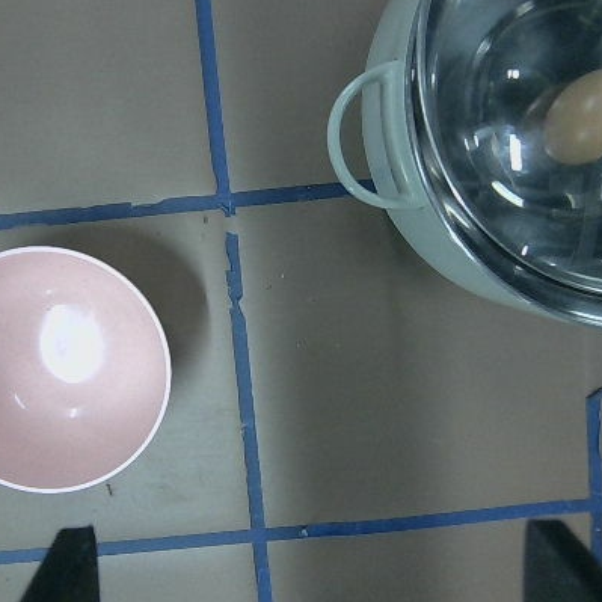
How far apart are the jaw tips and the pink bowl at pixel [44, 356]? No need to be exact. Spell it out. thirty-four centimetres
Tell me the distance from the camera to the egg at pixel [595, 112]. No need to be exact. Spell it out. thirty-eight centimetres
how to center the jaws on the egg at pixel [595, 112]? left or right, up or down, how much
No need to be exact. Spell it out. seventeen centimetres to the right, thirteen centimetres up
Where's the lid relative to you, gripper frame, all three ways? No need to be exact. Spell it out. seventeen centimetres to the right, fifteen centimetres up, twenty-six centimetres forward
